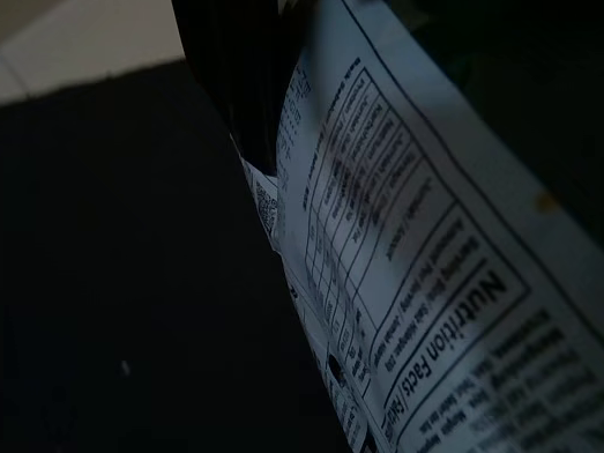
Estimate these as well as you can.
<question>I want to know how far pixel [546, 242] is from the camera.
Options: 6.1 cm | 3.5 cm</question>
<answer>6.1 cm</answer>
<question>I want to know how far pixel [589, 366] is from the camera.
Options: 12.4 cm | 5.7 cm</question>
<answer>5.7 cm</answer>
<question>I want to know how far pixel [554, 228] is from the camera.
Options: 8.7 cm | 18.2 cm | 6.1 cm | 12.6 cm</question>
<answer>6.1 cm</answer>
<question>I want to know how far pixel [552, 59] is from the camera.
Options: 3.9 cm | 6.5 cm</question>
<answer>6.5 cm</answer>
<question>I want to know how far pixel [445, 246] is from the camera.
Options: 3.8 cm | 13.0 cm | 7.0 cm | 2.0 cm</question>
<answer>7.0 cm</answer>
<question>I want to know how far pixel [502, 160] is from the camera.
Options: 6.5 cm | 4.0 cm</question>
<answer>6.5 cm</answer>
